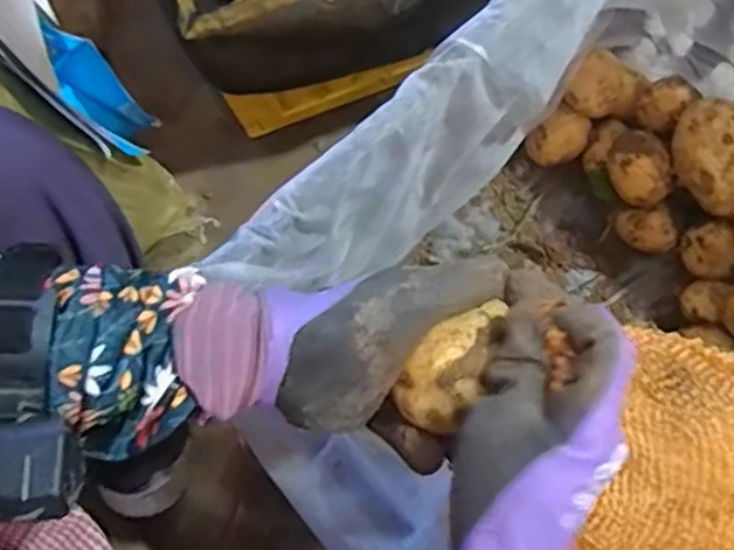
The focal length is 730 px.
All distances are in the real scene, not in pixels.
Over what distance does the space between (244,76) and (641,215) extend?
397 mm

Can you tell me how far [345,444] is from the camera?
439mm

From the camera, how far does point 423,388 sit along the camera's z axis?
343 mm

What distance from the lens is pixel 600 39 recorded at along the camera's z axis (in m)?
0.653

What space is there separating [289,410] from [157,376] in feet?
0.205

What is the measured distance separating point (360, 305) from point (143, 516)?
19.07 inches

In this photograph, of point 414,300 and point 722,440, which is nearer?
point 414,300

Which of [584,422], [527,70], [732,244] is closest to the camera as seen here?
[584,422]

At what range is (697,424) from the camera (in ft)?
1.326

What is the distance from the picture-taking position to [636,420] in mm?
398

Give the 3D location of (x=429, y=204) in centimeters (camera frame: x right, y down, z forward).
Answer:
(6.0, -6.6, 67.2)

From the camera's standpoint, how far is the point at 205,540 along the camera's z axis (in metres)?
0.723

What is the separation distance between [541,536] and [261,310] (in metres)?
0.151

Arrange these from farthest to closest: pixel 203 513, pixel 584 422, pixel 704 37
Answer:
pixel 203 513 → pixel 704 37 → pixel 584 422

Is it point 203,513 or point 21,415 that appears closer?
point 21,415

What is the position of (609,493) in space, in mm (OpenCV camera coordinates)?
(127, 113, 376)

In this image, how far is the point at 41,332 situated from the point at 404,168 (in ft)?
0.980

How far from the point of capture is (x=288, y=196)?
1.575 ft

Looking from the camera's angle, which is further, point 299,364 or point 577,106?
point 577,106

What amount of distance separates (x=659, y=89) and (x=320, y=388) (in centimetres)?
48.8

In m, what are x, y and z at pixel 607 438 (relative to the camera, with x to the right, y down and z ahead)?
(0.101, 0.068, 0.300)

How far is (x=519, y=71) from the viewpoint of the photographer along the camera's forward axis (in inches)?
20.49

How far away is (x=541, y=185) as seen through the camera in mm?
745
